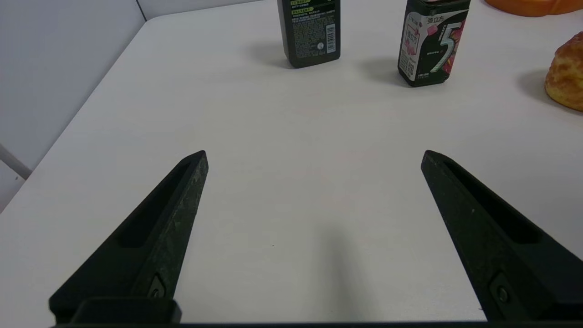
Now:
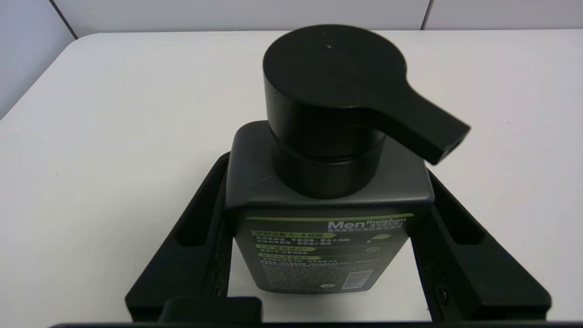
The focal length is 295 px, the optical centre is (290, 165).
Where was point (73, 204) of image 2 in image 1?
[178, 65]
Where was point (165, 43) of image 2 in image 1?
[205, 12]
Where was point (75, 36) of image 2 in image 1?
[145, 19]
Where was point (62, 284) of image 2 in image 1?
[185, 84]
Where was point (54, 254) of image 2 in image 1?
[176, 78]
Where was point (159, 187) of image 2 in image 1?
[222, 54]
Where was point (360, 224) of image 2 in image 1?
out of view
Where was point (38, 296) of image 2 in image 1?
[175, 88]
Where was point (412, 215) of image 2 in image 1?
out of view
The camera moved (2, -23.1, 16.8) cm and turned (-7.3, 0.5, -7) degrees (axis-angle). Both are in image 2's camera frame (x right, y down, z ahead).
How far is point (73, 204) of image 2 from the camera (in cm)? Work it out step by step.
Match in image 1: (178, 65)
Lens distortion: small
Without the rotation = (178, 65) rotated by (7.3, -0.5, 7) degrees = (185, 6)
Shift in y = 6 - 204 = -198 px
Pixels from centre = 6 - 165 = -159 px
Depth = (focal length * move down - pixels from centre * move ahead) / shift = (295 * (-23.1) - (-159) * 16.8) / (-198) = (-6814.5 - (-2671.2)) / (-198) = -4143.3 / (-198) = 20.9 cm
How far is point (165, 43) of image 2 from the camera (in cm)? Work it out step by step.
Match in image 1: (205, 12)
Lens distortion: small
Without the rotation = (205, 12) rotated by (7.3, -0.5, 7) degrees = (218, -50)
Shift in y = -50 - 43 = -93 px
Pixels from centre = -50 - 165 = -215 px
Depth = (focal length * move down - pixels from centre * move ahead) / shift = (295 * (-23.1) - (-215) * 16.8) / (-93) = (-6814.5 - (-3612)) / (-93) = -3202.5 / (-93) = 34.4 cm
